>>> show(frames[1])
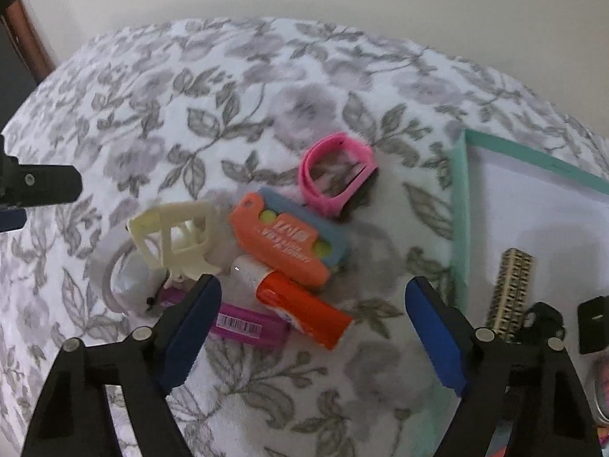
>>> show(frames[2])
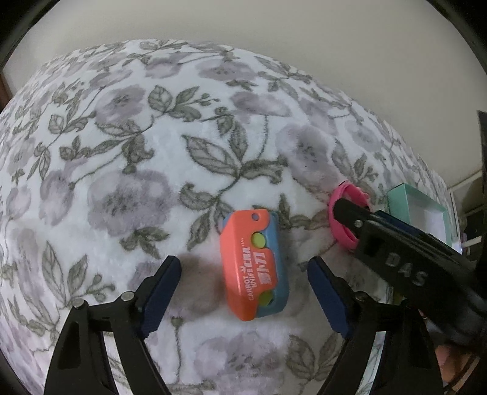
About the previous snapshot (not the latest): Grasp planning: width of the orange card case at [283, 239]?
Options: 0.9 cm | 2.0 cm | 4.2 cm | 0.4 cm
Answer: 4.2 cm
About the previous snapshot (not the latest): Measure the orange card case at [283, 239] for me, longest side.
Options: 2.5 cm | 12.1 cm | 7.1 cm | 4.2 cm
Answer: 7.1 cm
